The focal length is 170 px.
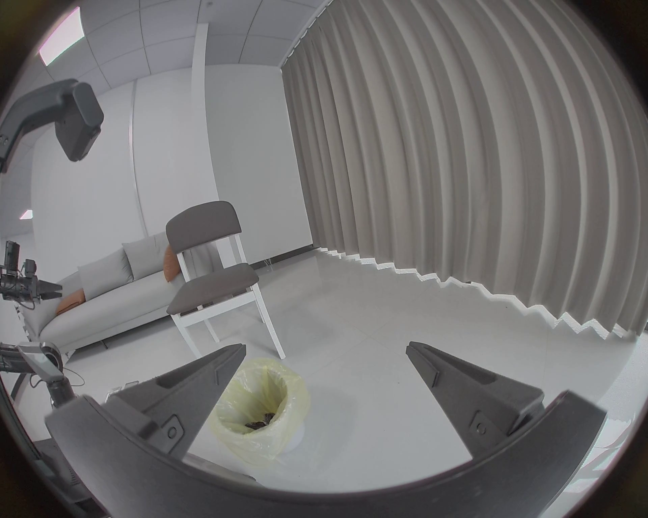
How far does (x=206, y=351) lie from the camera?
2.440ft
